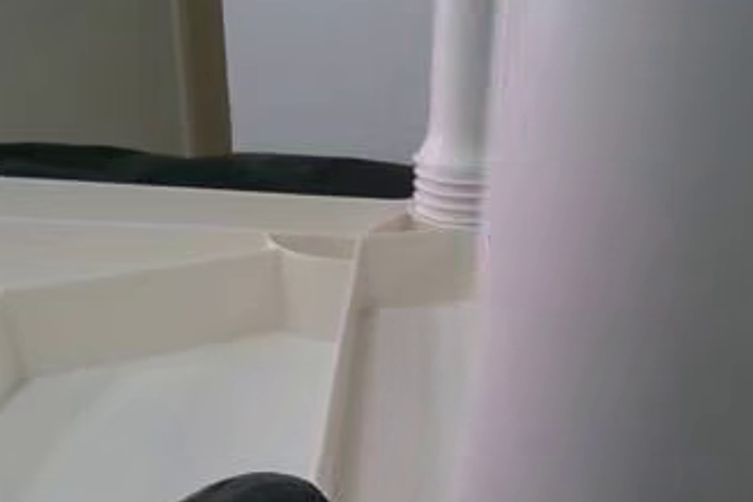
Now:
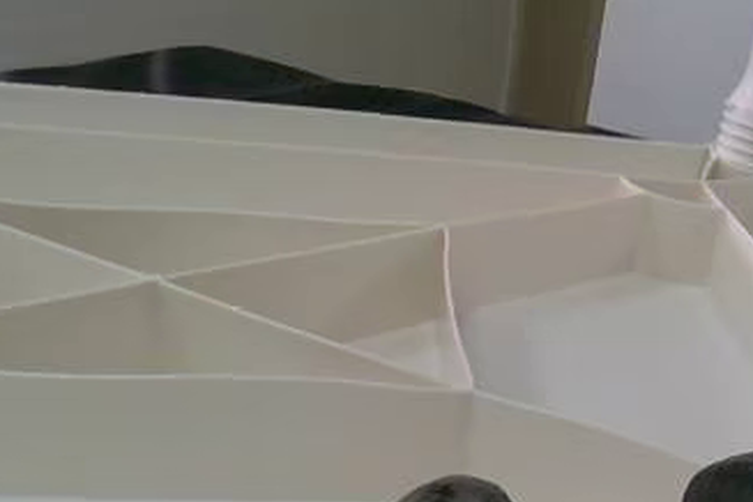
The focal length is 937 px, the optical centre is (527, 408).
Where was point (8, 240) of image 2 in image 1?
out of view
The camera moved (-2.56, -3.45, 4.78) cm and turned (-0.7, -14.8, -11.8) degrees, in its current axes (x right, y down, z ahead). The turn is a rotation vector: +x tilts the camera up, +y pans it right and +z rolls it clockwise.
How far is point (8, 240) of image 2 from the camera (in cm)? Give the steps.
Match in image 1: out of view, so can't triangulate
Estimated depth ~ 23.9 cm
